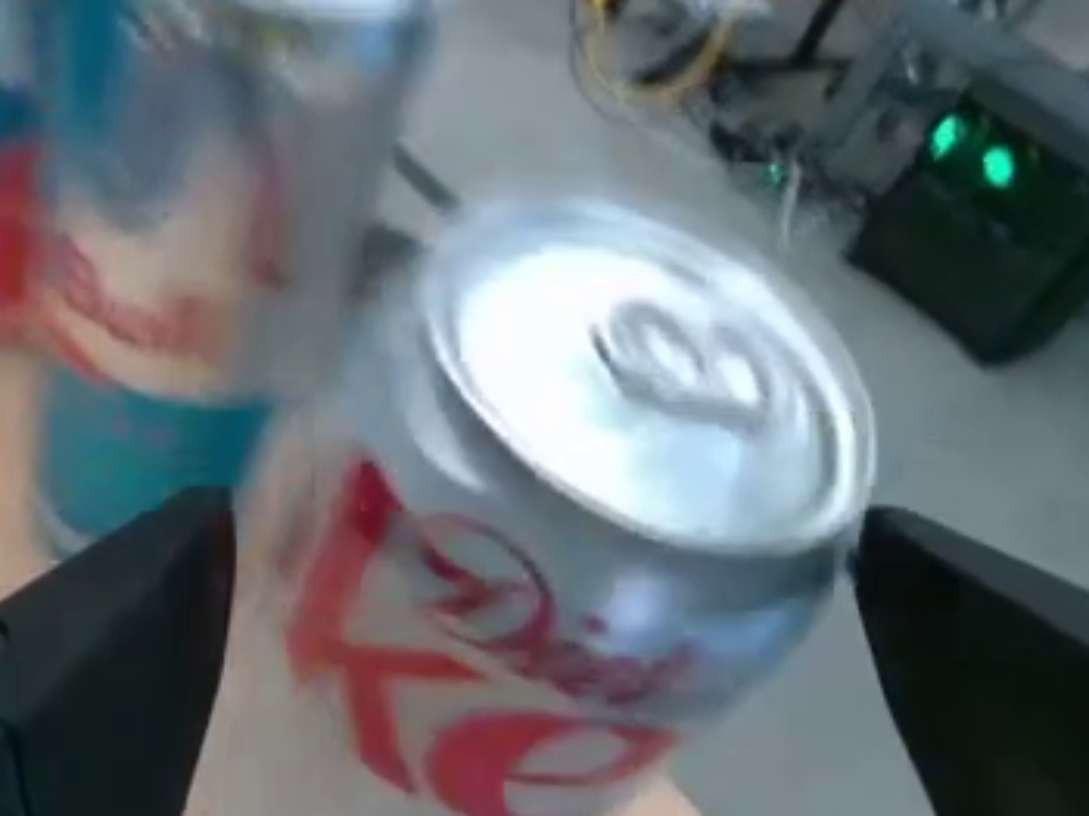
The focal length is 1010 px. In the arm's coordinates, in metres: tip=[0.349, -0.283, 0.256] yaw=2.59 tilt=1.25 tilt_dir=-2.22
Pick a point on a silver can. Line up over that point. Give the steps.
Silver can: pixel (561, 496)
Where the gripper would land: (571, 549)
Gap right in the picture ≈ -0.007 m
Gap up in the picture ≈ -0.008 m (as if seen from straight overhead; perspective puts the point's pixel above the landing spot)
Picture right, in the arm's axes = (cos(yaw), sin(yaw)) = (cos(2.59), sin(2.59)) = (-0.852, 0.524)
Picture up, in the arm's axes = (-sin(yaw), cos(yaw)) = (-0.524, -0.852)
Move = gap right * picture right + gap up * picture up = -0.007 * (-0.852, 0.524) + (-0.008) * (-0.524, -0.852) = (0.010, 0.003) m
Goal = tip + move = (0.349, -0.283) + (0.010, 0.003) = (0.359, -0.280) m
Length of the move = sqrt(0.010^2 + 0.003^2) = 0.010 m
Lined up before the move (within 0.02 m)? 0.010 < 0.02, so yes
